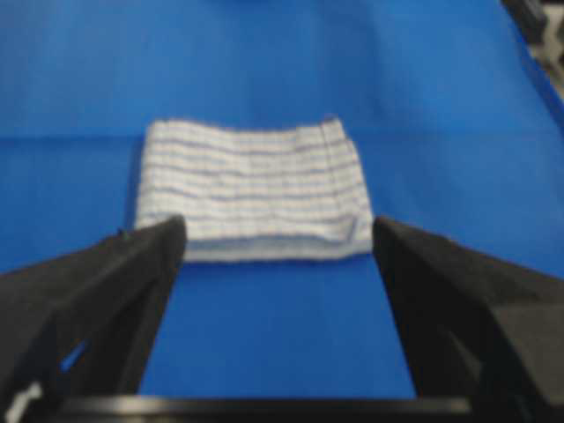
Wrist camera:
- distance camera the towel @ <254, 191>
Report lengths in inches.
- 18.8 inches
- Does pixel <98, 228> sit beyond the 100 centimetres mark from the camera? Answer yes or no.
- no
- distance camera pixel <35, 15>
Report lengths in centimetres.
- 65.8 centimetres
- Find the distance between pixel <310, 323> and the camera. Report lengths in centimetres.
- 40.5 centimetres
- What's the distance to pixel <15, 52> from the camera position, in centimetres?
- 60.8 centimetres
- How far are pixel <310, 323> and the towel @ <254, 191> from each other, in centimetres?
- 12.9 centimetres
